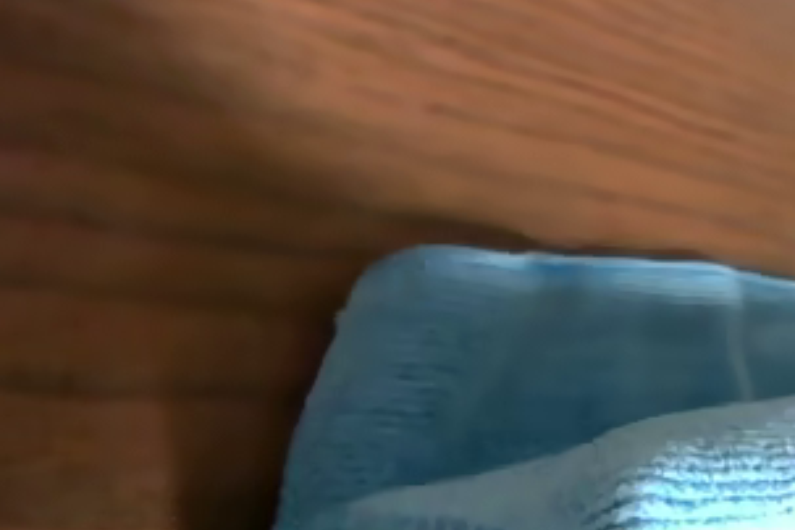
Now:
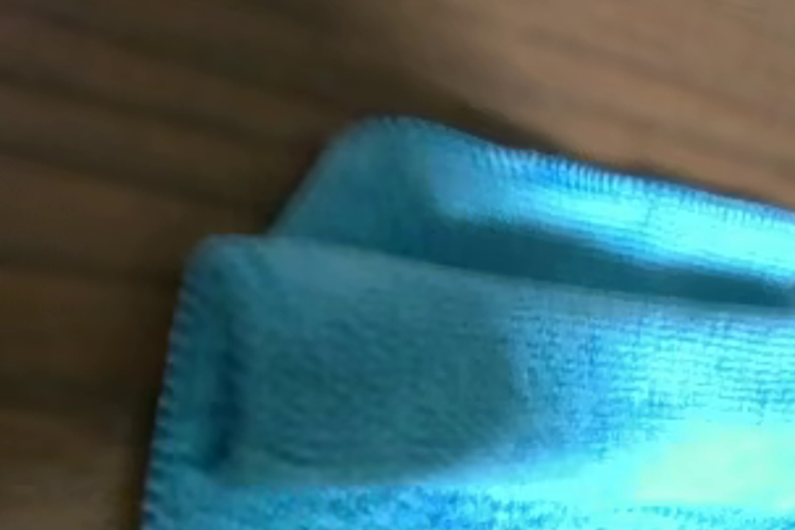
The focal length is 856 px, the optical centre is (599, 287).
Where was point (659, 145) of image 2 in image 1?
[623, 213]
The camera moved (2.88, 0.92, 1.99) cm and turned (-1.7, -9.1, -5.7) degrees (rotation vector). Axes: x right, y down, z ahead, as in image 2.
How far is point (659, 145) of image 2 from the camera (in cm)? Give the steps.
Match in image 1: (623, 213)
Lens distortion: small
Without the rotation = (623, 213) rotated by (1.7, 9.1, 5.7) degrees = (770, 195)
Parallax in x = 770 - 659 = 111 px
Pixels from centre = 770 - 599 = 171 px
Depth = (focal length * move right - pixels from centre * move ahead) / parallax = (856 * 2.88 - 171 * 1.99) / 111 = (2465.28 - 340.29) / 111 = 2124.99 / 111 = 19.1 cm
